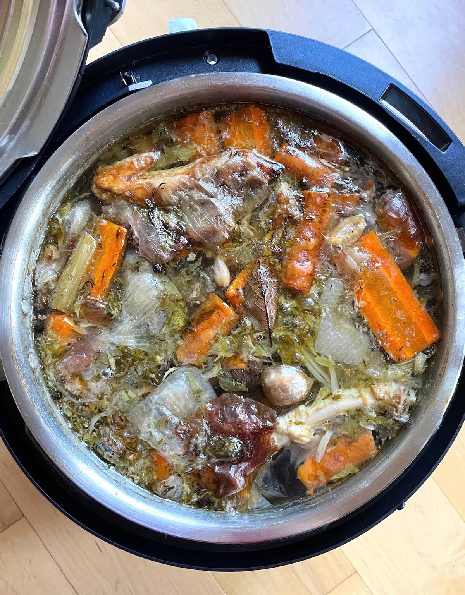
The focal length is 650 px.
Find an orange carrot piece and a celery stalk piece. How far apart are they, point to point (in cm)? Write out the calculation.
Orange carrot piece: at (391, 304), depth ≈ 34.6 cm
Celery stalk piece: at (74, 273), depth ≈ 34.7 cm
Offset in the image plane ≈ 17.0 cm
Depth offset = 34.7 − 34.6 = 0.1 cm
Straight-line distance = √(offset in the image plane² + depth offset²) = √(17.0² + 0.1²) = 17.0 cm
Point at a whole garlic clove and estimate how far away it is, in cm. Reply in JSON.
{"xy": [285, 385], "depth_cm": 34.3}
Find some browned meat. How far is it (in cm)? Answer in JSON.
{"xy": [197, 190], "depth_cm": 35.1}
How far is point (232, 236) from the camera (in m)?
0.356
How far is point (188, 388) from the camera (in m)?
0.350
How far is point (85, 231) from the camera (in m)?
0.350
